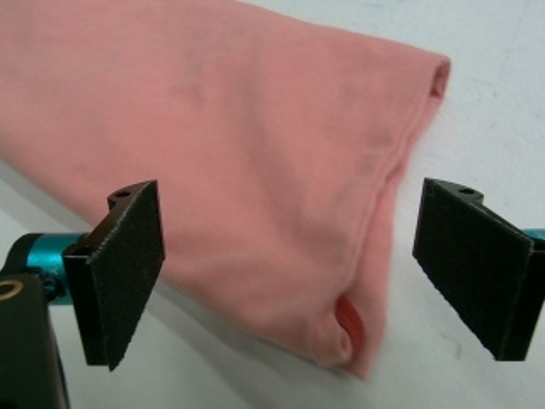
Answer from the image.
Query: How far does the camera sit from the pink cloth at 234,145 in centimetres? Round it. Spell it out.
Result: Sixteen centimetres
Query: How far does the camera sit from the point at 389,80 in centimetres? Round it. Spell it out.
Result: Seventeen centimetres
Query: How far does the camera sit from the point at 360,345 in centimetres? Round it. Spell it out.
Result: Twelve centimetres
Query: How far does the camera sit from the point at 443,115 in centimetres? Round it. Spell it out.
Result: Nineteen centimetres
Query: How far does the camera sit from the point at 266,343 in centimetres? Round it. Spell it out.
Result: Twelve centimetres
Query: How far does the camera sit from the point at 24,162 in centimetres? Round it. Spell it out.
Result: Fifteen centimetres
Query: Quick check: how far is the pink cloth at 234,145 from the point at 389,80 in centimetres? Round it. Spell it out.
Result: Eight centimetres
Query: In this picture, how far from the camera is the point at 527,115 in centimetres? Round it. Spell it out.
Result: Nineteen centimetres
